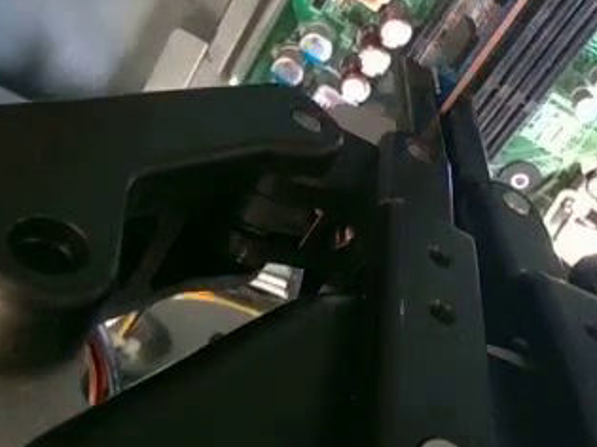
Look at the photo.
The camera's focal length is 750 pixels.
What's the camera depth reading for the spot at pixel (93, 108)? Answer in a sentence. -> The camera is 9.2cm from the spot at pixel (93, 108).
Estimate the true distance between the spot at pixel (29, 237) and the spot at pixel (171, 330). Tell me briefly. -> Close to 19.9cm.
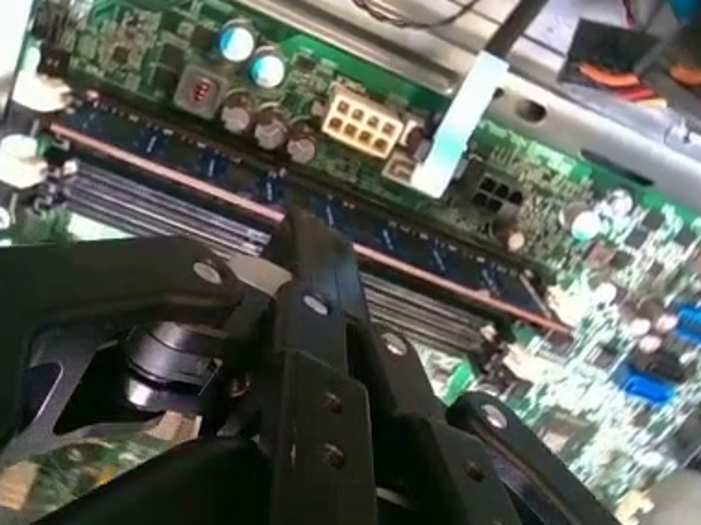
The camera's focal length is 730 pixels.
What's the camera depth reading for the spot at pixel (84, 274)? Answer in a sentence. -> The camera is 9.2cm from the spot at pixel (84, 274).
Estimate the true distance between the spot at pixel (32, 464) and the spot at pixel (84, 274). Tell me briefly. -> Close to 17.3cm.
